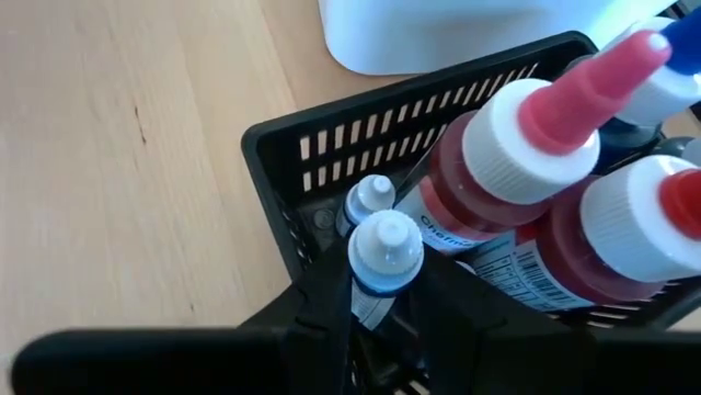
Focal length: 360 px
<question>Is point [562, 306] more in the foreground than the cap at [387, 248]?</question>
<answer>no</answer>
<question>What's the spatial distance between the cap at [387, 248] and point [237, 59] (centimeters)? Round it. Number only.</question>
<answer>15</answer>
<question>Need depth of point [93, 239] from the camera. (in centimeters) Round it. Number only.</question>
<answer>15</answer>
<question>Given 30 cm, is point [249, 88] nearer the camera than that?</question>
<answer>yes</answer>
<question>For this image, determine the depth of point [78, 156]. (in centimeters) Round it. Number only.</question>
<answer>16</answer>
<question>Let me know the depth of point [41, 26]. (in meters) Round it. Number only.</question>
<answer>0.18</answer>
